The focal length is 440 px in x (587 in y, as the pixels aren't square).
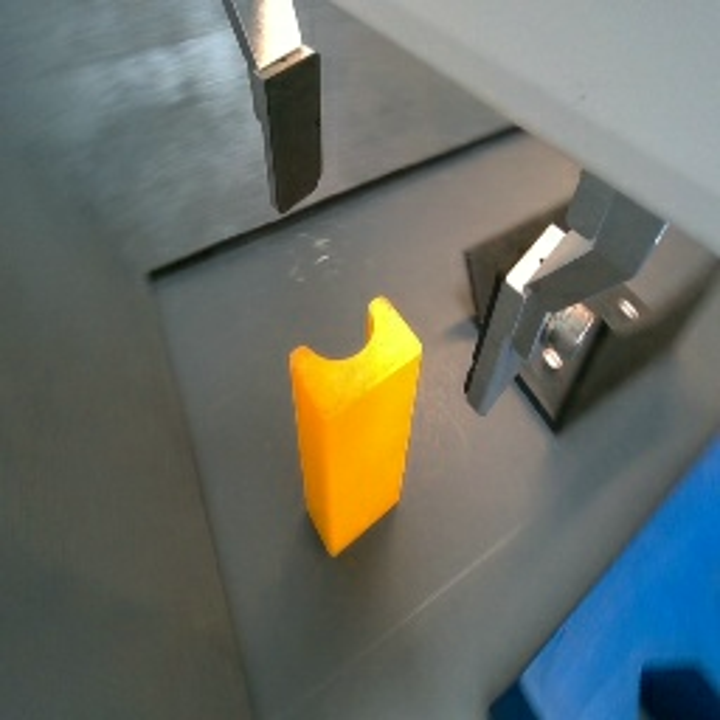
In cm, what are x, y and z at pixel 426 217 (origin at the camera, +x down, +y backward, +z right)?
(-9.5, -38.3, 6.5)

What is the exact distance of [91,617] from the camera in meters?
0.166

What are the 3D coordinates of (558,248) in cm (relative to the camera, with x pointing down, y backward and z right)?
(-2.0, -10.1, 4.8)

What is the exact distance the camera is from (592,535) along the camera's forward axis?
0.245 m

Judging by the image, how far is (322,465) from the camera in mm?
187

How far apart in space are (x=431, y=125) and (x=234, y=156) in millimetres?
184

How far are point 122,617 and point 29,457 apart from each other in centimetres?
6.4

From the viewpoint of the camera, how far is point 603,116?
6.6 centimetres

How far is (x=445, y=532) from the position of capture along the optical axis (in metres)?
0.245

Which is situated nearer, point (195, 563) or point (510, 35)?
point (510, 35)

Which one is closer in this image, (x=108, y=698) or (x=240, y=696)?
(x=108, y=698)

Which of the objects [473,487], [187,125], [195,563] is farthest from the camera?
[187,125]

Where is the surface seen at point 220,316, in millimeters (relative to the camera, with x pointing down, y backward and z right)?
(-26, -323, -96)

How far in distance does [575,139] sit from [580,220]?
2.7 cm

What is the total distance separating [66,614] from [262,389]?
0.150 meters

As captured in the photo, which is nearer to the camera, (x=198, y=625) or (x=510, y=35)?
(x=510, y=35)

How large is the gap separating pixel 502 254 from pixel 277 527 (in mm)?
207

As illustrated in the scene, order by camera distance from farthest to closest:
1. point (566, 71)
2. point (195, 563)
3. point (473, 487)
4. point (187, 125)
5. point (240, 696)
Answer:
point (187, 125), point (473, 487), point (195, 563), point (240, 696), point (566, 71)

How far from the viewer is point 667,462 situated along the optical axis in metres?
0.267

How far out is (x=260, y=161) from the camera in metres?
0.357

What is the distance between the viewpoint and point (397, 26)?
0.286 ft

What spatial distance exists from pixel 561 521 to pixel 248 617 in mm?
175

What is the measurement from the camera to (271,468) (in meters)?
0.263
